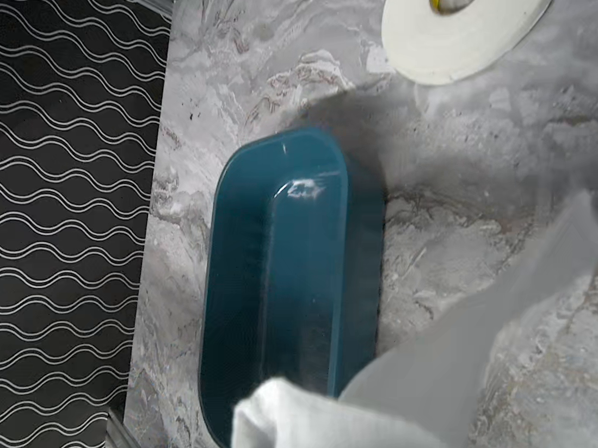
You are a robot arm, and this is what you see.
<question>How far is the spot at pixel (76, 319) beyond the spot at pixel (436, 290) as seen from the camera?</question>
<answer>37.9 cm</answer>
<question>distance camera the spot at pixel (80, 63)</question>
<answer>63.1 cm</answer>
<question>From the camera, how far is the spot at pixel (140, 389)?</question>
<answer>58.5 cm</answer>
